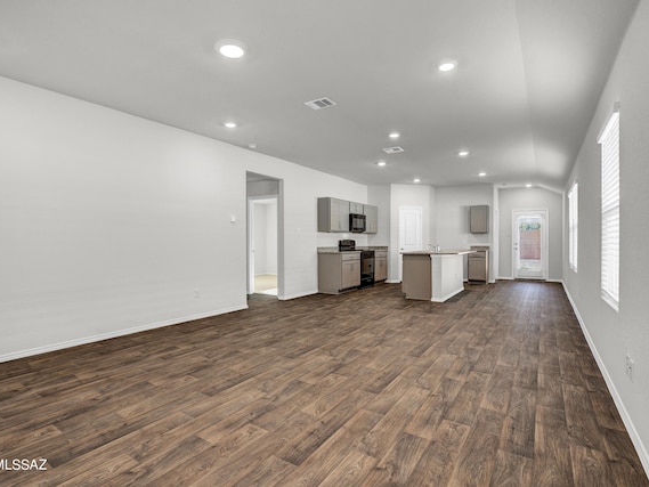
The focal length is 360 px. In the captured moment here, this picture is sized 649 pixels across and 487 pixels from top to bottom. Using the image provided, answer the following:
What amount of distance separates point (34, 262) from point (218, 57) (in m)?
2.76

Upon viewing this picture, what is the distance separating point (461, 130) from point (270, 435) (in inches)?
181

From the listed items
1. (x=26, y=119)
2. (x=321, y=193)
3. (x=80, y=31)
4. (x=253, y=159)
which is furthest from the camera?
(x=321, y=193)

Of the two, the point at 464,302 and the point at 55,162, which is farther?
the point at 464,302

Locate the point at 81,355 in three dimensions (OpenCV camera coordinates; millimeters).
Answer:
(-2472, 1135, 3543)

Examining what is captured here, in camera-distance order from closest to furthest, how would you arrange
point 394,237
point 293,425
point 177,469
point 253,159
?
point 177,469 < point 293,425 < point 253,159 < point 394,237

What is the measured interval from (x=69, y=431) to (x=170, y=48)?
2.86 metres

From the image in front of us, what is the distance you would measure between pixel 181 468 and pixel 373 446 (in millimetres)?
1024

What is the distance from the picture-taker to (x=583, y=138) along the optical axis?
4.84m

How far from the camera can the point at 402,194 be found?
10042 millimetres

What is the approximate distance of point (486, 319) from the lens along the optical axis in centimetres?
524

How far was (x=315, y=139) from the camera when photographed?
18.1ft

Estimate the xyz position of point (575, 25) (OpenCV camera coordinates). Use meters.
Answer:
(1.65, -1.44, 2.41)

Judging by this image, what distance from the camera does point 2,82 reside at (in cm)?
333

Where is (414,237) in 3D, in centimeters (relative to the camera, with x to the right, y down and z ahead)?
(257, -17, 1033)

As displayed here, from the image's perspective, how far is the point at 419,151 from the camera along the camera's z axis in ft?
20.6

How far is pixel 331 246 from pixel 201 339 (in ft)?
15.1

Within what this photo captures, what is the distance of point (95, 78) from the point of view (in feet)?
11.1

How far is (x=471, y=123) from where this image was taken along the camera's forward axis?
4.76 meters

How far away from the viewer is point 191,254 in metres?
5.10

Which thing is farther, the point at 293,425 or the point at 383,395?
the point at 383,395

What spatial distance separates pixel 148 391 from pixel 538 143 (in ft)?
19.9
